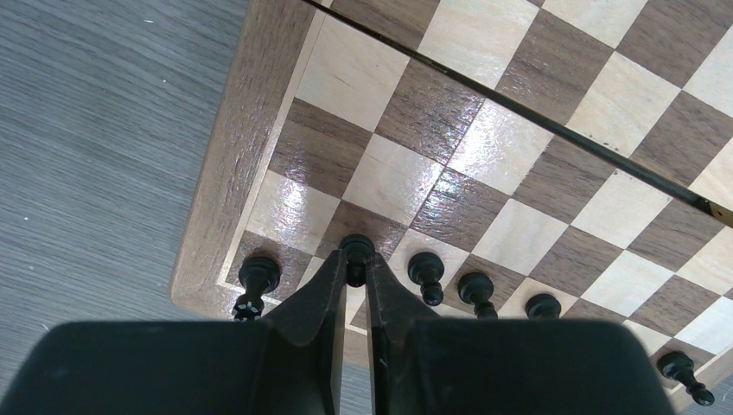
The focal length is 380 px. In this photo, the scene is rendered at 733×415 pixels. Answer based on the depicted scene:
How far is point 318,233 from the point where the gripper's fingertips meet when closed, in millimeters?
19

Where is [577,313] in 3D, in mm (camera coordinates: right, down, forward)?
(104, 49, 179)

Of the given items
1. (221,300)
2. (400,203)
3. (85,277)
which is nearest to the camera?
(400,203)

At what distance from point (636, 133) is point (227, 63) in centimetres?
16.0

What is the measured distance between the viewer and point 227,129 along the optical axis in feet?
0.445

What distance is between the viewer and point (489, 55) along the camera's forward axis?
12.5 centimetres

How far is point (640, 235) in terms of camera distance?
159mm

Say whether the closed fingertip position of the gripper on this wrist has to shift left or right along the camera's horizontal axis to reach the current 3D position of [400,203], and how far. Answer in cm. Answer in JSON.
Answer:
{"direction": "right", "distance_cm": 1.8}

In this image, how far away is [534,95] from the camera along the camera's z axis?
0.131 meters

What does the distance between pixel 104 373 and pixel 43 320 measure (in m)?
0.242

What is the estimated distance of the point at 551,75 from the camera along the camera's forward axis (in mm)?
128

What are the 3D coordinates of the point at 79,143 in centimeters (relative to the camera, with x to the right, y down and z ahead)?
(-12.4, -3.0, 16.3)

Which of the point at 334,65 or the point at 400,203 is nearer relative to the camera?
the point at 334,65

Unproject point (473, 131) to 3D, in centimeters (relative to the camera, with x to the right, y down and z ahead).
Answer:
(4.1, -2.9, 13.7)

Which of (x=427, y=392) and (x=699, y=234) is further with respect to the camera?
(x=699, y=234)

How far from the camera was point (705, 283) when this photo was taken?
0.562 ft

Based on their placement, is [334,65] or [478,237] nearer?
[334,65]

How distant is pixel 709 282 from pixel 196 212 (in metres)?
0.231

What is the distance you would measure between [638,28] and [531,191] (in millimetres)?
63

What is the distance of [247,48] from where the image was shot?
123 millimetres

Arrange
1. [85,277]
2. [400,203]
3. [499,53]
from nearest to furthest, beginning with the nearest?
[499,53]
[400,203]
[85,277]

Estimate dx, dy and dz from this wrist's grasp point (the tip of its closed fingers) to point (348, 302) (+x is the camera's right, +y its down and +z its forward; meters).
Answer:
(-0.003, 0.023, 0.023)

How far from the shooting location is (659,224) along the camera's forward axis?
0.157 metres

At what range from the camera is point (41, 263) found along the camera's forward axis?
191 mm

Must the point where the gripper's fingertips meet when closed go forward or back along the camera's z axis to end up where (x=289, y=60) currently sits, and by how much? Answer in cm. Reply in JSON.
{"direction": "back", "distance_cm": 2.5}

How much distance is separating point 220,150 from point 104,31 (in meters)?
0.067
